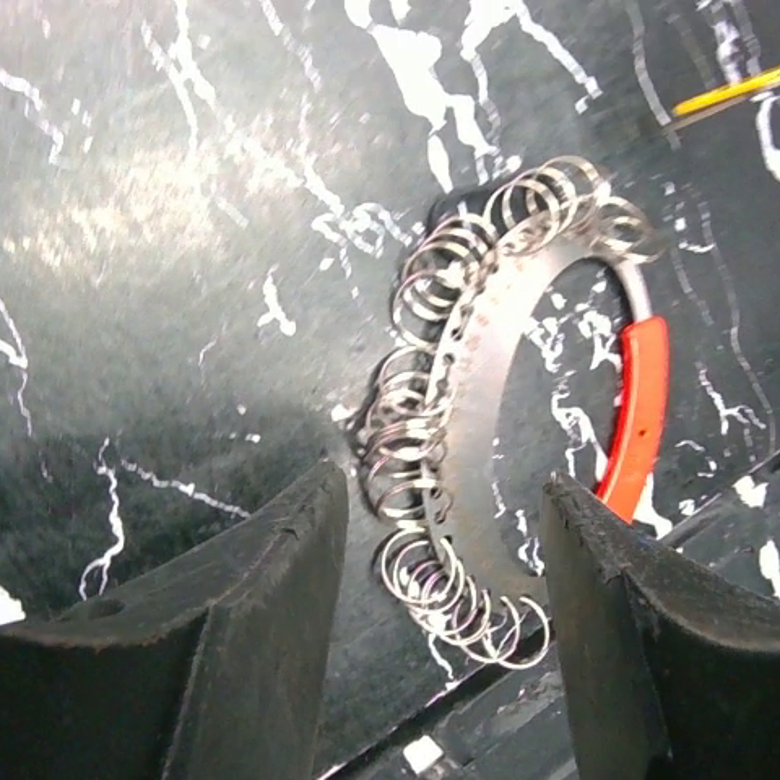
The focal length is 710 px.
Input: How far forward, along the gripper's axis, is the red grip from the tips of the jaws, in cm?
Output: The red grip: 9.3 centimeters.
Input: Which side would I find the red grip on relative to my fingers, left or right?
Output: Right for the red grip.
